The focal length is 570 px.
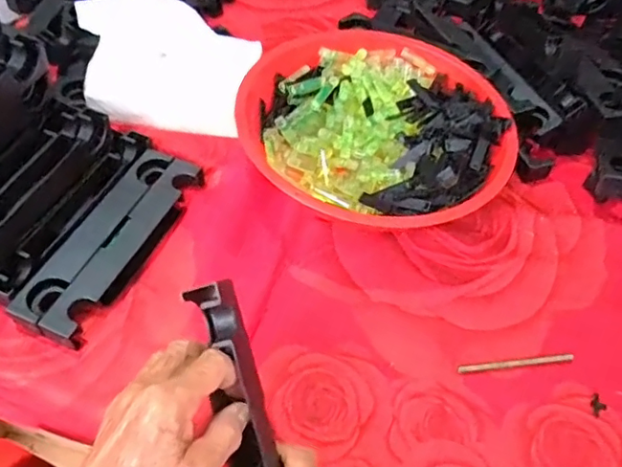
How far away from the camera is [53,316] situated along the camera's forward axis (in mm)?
431

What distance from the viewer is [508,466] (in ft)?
1.371

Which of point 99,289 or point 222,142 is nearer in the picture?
point 99,289

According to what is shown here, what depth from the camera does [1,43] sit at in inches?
19.09

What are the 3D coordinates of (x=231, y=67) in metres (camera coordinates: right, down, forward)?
(-0.079, -0.164, 0.563)

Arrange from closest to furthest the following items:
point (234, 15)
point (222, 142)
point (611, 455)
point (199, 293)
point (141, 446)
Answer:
point (141, 446)
point (199, 293)
point (611, 455)
point (222, 142)
point (234, 15)

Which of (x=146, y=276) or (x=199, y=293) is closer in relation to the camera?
(x=199, y=293)

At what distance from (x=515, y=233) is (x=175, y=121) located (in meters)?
0.349

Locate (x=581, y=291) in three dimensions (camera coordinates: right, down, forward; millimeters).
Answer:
(244, 52, 514)

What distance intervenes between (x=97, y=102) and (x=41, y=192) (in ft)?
0.411

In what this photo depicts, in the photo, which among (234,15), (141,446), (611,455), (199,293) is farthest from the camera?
(234,15)

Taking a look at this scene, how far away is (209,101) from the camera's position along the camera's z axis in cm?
56.4

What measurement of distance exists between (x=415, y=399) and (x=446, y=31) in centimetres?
42.5

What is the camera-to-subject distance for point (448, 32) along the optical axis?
651 mm

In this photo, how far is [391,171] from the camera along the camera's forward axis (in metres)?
0.519

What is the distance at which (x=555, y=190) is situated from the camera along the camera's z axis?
1.876ft

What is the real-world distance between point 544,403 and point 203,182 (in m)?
0.352

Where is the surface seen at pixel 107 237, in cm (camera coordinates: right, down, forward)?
(-17.2, 0.4, 48.0)

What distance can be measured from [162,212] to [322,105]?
19.0 centimetres

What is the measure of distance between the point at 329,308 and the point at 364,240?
0.237 feet

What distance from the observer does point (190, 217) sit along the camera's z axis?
0.519m

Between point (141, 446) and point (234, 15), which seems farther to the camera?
point (234, 15)

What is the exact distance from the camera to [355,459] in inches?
16.17
